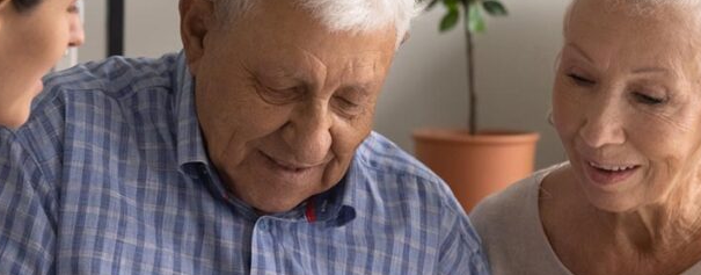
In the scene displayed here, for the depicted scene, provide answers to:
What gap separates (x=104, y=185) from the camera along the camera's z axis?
1.65 meters

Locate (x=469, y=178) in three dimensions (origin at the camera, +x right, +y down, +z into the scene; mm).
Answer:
(295, 100, 3611)

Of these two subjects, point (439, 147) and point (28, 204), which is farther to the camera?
point (439, 147)

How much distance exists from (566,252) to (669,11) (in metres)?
0.37

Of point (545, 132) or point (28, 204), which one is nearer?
point (28, 204)

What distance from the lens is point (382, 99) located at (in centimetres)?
389

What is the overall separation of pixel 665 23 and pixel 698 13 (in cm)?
4

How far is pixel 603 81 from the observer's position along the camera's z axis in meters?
1.72

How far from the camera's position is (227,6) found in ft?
5.43

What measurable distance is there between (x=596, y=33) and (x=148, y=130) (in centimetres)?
54

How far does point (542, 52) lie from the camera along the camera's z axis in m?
3.89

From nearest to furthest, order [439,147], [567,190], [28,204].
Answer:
[28,204] < [567,190] < [439,147]

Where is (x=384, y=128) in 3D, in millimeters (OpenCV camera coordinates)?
(90, -25, 3905)

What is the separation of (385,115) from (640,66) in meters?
2.21

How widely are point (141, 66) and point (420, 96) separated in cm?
214

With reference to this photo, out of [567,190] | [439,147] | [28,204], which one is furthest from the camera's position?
[439,147]

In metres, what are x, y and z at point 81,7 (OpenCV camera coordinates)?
(-0.60, -0.29, 3.26)

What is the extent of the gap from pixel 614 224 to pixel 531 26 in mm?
2055

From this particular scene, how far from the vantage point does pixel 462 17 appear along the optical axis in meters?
3.87

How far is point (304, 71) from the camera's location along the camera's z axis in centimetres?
160

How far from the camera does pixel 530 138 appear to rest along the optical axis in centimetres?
363

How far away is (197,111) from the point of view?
1.72 metres
